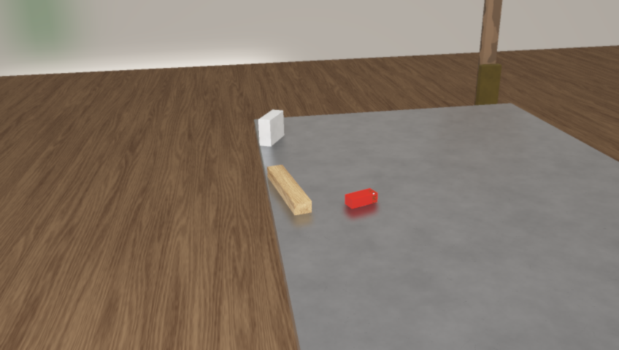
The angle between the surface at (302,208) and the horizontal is 90 deg.
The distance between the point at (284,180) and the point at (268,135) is 26.2 cm.
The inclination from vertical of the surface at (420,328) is 90 deg.
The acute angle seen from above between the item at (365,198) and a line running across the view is 29 deg.
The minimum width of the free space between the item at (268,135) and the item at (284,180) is 17.7 cm.
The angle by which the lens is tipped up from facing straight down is 67 deg.
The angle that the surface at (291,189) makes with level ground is 0 deg.
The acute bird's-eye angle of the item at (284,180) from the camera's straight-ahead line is 18 deg.
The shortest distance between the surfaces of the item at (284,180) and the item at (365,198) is 6.7 cm.
